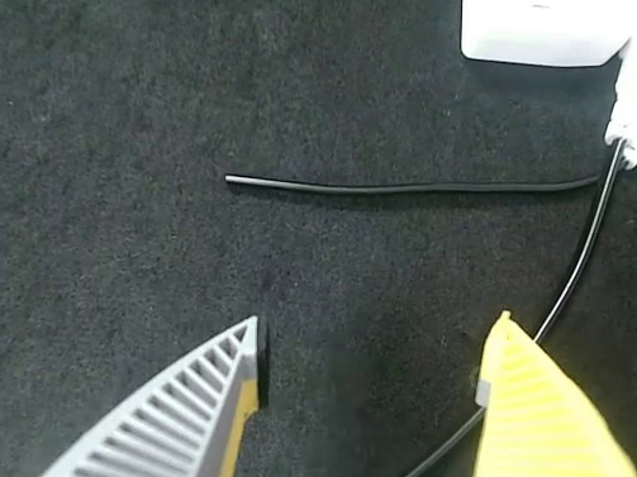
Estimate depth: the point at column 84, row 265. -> I'd estimate 6.9 in.
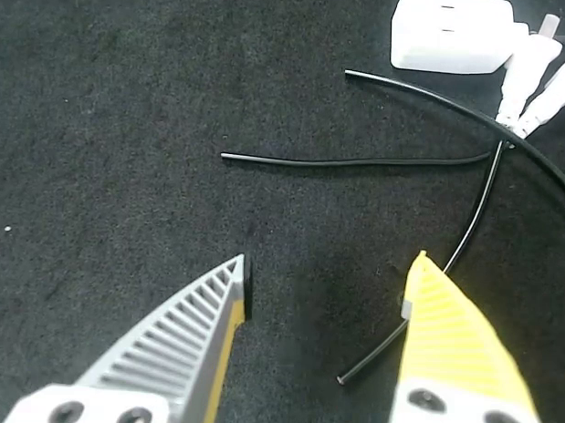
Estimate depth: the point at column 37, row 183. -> I'd estimate 7.1 in.
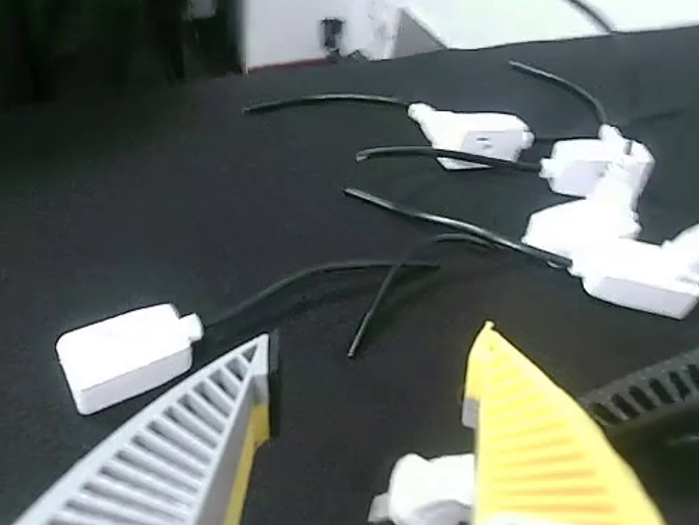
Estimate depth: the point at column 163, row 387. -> I'd estimate 10.2 in.
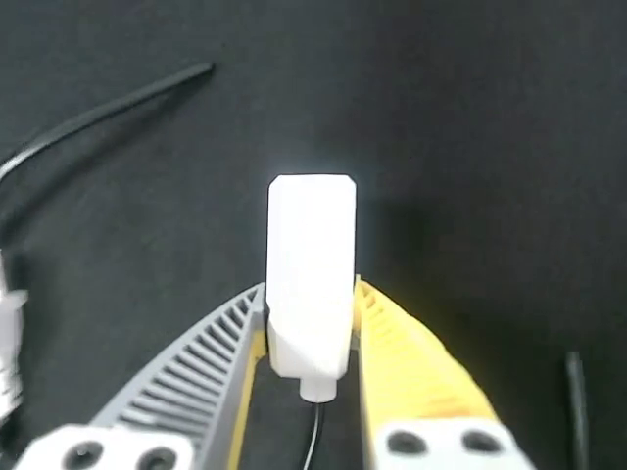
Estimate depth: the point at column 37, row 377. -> I'd estimate 5.8 in.
